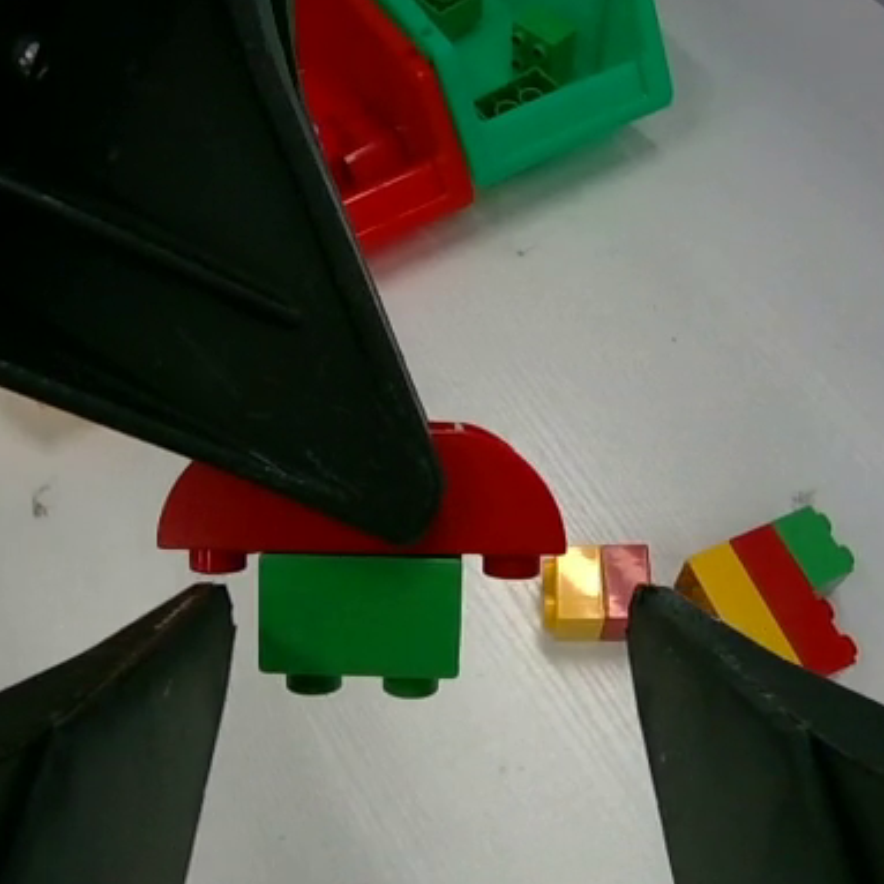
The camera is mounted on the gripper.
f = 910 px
Vertical direction in the photo, the green brick at column 338, row 617 to the red container at column 375, row 98: up.
For the green brick at column 338, row 617 versus the green curved lego at column 534, row 19 in the camera frame, the vertical direction is down.
compared to the red container at column 375, row 98, the green curved lego at column 534, row 19 is more to the right in this shot.
